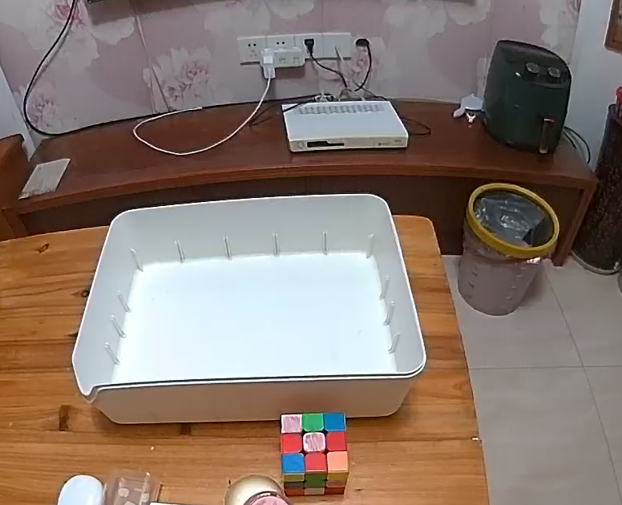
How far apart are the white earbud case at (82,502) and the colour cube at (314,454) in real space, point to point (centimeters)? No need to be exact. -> Straight line: 21 centimeters.
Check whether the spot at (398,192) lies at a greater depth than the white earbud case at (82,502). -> Yes.
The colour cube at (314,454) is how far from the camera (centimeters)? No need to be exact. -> 37 centimeters or so.
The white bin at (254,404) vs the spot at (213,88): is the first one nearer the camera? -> Yes.
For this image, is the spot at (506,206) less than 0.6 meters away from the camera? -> No.
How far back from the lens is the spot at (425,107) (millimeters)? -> I'd say 1538 millimeters.
